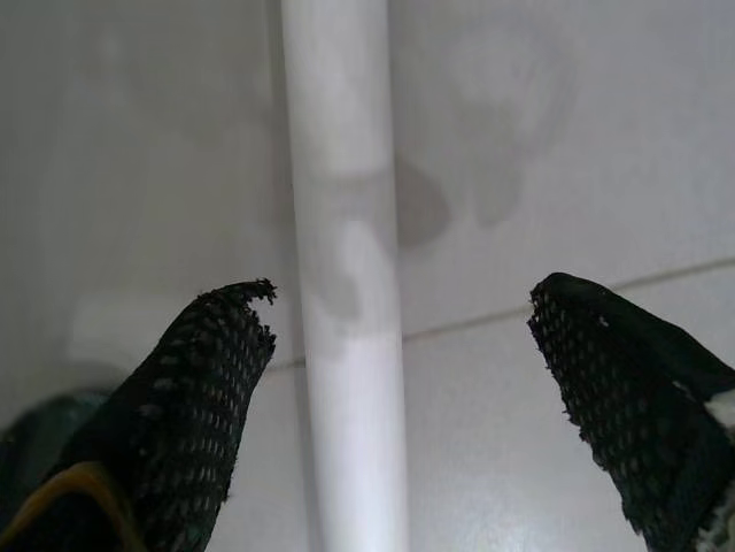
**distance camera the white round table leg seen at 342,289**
14.7 cm

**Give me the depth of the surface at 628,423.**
6.9 cm

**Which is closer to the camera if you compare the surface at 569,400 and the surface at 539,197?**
the surface at 569,400

